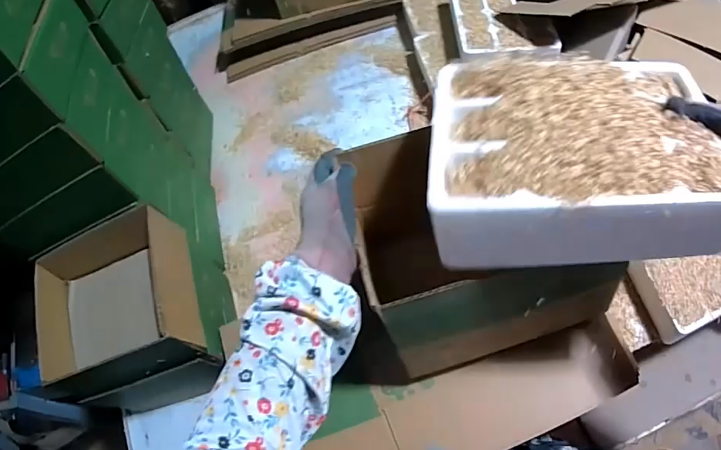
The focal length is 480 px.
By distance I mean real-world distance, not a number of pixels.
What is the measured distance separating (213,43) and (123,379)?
0.870m

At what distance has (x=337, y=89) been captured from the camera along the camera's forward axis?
0.964 meters

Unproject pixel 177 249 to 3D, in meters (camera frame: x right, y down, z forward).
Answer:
(-0.248, 0.030, 0.601)

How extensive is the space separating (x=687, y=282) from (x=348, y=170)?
52.7 cm

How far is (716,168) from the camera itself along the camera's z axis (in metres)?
0.269

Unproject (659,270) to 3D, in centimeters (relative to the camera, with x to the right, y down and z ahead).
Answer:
(43.5, 6.8, 59.5)

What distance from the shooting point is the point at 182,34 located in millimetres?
1168

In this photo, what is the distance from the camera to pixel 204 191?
853 millimetres

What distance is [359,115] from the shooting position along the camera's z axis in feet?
3.034

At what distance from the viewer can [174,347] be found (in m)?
0.533

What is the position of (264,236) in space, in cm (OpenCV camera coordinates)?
(-17.5, 2.1, 84.4)

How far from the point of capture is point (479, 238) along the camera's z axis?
0.315 metres

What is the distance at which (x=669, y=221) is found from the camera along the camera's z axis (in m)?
0.277

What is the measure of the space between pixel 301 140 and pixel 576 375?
65.7cm

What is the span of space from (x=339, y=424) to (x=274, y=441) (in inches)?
10.41

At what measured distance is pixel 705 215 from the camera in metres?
0.265
